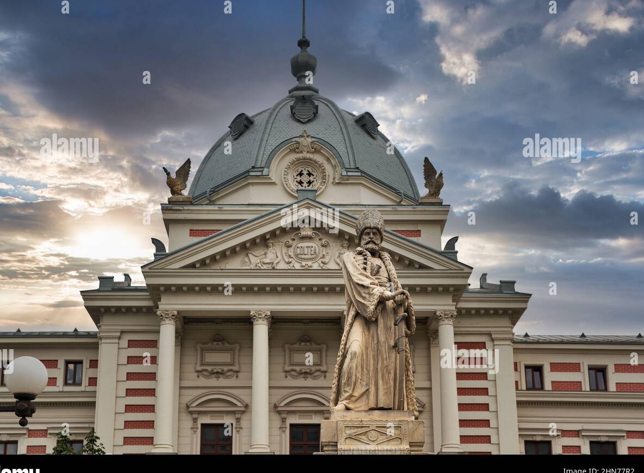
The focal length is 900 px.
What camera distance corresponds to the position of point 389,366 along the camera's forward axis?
40.0ft

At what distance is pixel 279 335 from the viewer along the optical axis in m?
39.2

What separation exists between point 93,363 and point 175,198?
8794mm

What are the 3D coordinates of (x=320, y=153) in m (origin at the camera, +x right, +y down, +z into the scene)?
(-0.08, -4.28, 46.42)

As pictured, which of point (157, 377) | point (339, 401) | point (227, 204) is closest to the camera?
point (339, 401)

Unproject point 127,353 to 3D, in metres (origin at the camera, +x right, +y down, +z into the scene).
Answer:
(-8.45, 5.10, 39.00)

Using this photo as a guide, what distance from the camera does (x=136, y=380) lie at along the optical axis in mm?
38533

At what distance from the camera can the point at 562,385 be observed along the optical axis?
42.7m

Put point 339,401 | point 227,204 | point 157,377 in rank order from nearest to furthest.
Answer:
point 339,401
point 157,377
point 227,204

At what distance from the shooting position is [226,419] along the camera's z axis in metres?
38.3

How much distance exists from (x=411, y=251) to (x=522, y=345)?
29.3ft

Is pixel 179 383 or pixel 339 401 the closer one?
pixel 339 401

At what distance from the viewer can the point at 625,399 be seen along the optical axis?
42352 millimetres

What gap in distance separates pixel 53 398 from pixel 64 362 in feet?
6.25

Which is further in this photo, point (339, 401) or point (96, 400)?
point (96, 400)

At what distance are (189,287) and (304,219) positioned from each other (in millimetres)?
5508

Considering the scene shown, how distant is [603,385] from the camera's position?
4328cm

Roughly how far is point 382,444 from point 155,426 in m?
25.8

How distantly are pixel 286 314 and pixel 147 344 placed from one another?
254 inches

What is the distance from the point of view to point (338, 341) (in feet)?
129

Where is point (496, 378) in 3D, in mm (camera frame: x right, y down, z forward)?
(7644, 6190, 39431)

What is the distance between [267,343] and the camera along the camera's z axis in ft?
121

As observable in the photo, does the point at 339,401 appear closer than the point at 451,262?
Yes
